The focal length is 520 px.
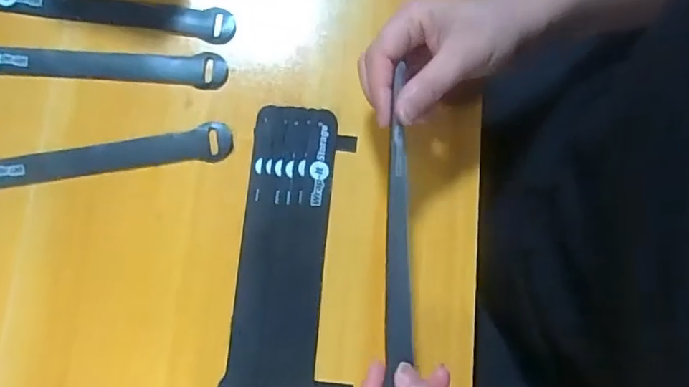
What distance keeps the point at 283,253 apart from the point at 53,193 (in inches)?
6.40

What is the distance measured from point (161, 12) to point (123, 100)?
76 millimetres

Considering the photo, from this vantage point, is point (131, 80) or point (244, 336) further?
point (131, 80)

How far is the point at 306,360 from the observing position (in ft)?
1.11

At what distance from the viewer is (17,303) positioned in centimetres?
35.9

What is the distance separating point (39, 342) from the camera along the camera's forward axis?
13.96 inches

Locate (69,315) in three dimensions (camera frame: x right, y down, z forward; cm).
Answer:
(-18.4, 8.2, 35.9)

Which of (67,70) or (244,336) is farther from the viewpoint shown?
(67,70)

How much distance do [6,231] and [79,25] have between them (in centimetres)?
15.3

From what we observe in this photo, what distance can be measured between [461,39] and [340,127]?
0.10 meters

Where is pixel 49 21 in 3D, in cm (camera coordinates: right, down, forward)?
(-21.3, -12.5, 38.3)

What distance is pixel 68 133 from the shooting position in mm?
368

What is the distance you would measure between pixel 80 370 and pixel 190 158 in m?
0.16

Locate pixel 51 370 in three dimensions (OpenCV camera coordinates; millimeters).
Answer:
(-191, 116, 350)

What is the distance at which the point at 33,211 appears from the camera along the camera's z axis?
0.36 meters

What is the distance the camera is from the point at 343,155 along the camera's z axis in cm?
36.3

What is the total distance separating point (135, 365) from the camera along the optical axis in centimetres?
35.1

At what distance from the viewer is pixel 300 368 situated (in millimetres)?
336

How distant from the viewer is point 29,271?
1.188 ft

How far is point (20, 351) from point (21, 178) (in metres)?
0.11
